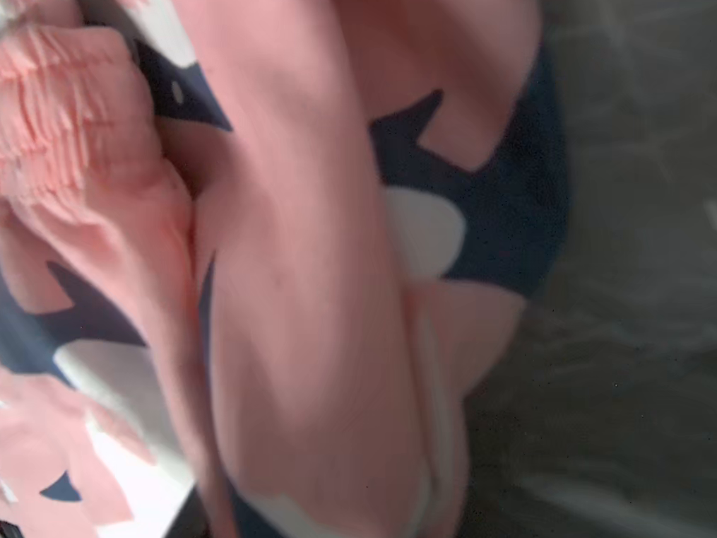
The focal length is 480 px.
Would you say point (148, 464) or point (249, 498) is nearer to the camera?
point (249, 498)

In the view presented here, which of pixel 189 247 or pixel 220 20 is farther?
pixel 189 247

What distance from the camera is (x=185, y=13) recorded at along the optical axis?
0.190 ft

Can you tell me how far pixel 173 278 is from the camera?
7.4 centimetres

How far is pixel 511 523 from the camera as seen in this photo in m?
0.097

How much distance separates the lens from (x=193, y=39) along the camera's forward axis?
59 millimetres

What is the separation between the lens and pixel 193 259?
0.247 ft

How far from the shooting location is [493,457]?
93mm

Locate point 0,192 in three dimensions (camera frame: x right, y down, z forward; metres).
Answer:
(-0.066, -0.013, 0.080)

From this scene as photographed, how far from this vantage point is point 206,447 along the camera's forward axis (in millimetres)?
73

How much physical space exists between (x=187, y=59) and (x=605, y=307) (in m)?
0.066

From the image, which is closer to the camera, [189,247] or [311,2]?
[311,2]

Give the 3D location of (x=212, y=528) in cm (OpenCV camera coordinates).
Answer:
(-2.2, 3.6, 7.3)

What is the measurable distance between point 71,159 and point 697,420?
0.097m

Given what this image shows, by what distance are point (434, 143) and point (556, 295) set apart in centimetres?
2.8

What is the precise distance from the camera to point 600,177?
2.45 inches

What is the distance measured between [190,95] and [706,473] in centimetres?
8.9
